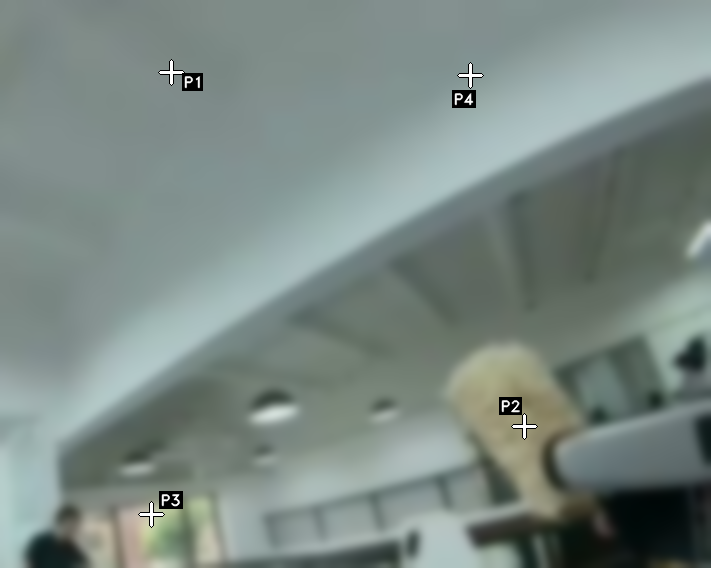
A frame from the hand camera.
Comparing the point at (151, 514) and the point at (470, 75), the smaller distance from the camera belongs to the point at (470, 75).
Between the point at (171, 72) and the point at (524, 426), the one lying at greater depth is the point at (171, 72).
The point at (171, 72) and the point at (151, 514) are seven hundred thirty centimetres apart.
